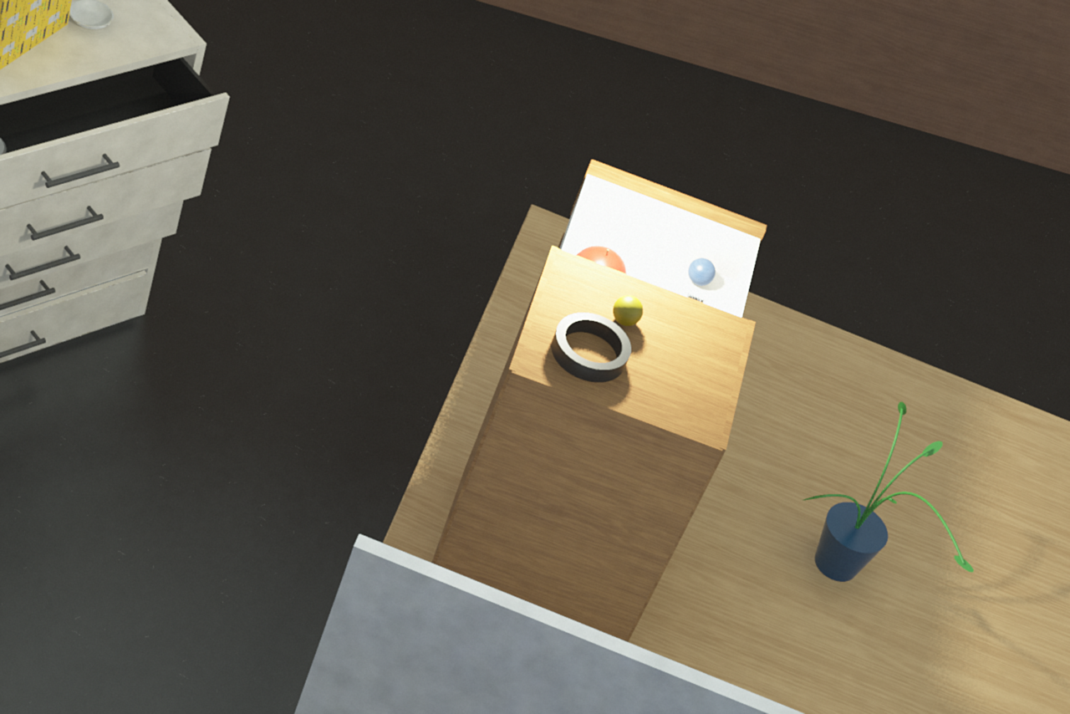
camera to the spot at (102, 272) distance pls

4.39 meters

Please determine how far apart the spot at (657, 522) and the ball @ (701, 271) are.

0.42 meters

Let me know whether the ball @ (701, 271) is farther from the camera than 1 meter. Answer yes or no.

yes

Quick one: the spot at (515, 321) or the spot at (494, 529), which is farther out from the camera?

the spot at (515, 321)

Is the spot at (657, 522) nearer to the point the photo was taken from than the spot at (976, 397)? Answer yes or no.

yes

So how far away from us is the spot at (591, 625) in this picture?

3.09 meters

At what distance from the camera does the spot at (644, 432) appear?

2.84 meters

